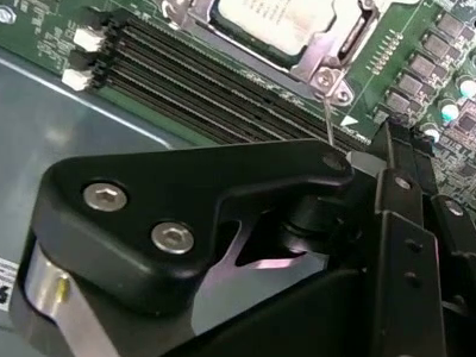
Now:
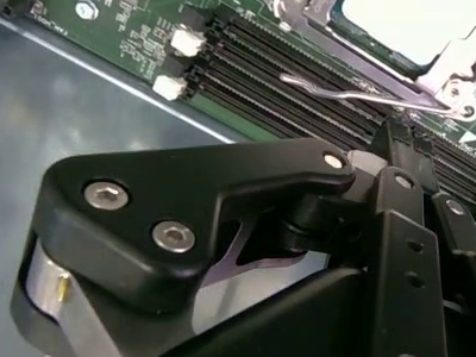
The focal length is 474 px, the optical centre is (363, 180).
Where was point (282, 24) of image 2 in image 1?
[172, 23]
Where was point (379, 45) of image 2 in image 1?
[257, 40]
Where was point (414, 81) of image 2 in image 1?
[289, 70]
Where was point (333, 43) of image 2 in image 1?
[218, 39]
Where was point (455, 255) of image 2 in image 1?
on the gripper
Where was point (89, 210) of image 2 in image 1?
on the gripper
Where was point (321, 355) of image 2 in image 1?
on the gripper
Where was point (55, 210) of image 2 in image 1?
on the gripper
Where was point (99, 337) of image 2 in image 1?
on the gripper
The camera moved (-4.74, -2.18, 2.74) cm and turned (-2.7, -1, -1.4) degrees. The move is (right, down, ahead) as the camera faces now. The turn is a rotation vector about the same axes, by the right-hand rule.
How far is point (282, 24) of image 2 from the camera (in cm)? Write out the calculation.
In image 1: (172, 23)
Lens distortion: small
With the camera's turn undone = (172, 23) rotated by (2.7, 1, 1.4) degrees = (183, -6)
Disparity in x = 183 − 282 = -99 px
Pixels from centre = 183 − 363 = -180 px
Depth = (focal length × move right − pixels from centre × move ahead) ÷ disparity = (474 × (-4.74) − (-180) × 2.74) ÷ (-99) = (-2246.76 − (-493.2)) ÷ (-99) = -1753.56 ÷ (-99) = 17.7 cm
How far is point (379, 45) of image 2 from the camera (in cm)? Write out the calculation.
In image 1: (257, 40)
Lens distortion: small
With the camera's turn undone = (257, 40) rotated by (2.7, 1, 1.4) degrees = (268, 13)
Disparity in x = 268 − 379 = -111 px
Pixels from centre = 268 − 363 = -95 px
Depth = (focal length × move right − pixels from centre × move ahead) ÷ disparity = (474 × (-4.74) − (-95) × 2.74) ÷ (-111) = (-2246.76 − (-260.3)) ÷ (-111) = -1986.46 ÷ (-111) = 17.9 cm
